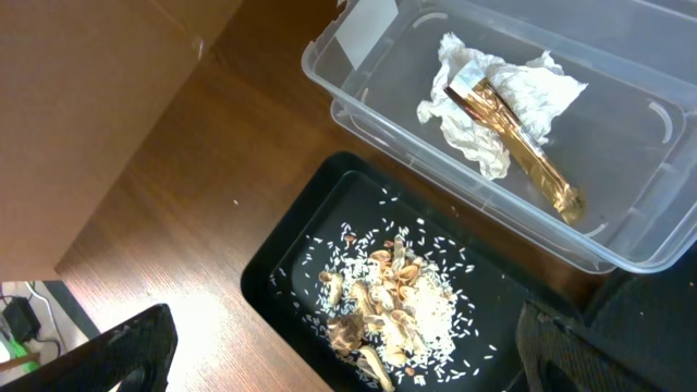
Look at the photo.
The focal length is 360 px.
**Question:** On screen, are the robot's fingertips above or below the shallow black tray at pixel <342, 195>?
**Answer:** Below.

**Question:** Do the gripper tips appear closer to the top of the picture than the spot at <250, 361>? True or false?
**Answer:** True.

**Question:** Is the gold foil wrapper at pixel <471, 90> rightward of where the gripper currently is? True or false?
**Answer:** True.

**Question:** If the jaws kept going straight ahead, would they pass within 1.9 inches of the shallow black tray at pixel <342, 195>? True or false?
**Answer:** False.

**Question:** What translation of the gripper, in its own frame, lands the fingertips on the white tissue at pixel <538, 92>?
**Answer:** Right: 6.8 inches, up: 0.7 inches, forward: 10.3 inches.

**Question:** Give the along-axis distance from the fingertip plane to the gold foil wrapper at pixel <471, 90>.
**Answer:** 10.6 inches.

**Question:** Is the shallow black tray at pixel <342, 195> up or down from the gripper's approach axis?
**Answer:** Down.

